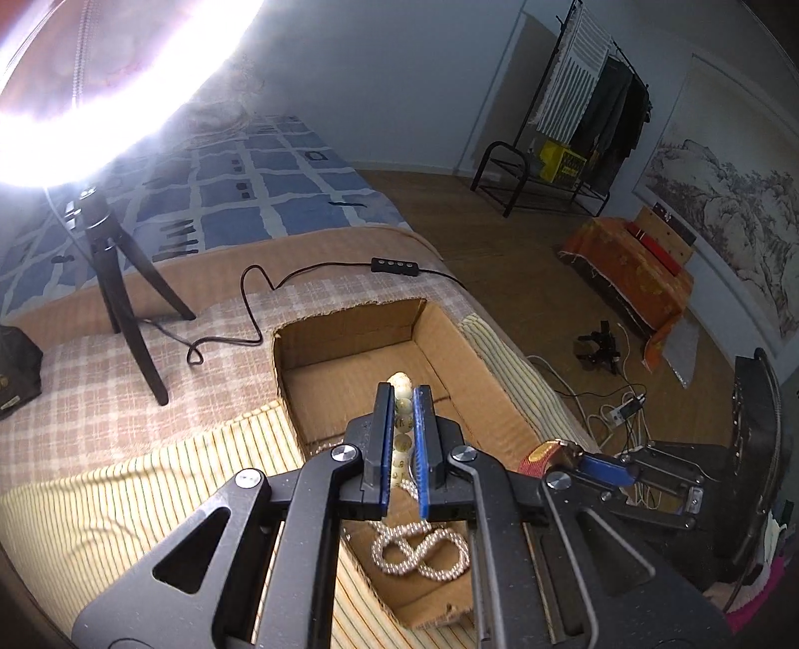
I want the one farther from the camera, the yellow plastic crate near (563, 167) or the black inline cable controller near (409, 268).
The yellow plastic crate is the farther one.
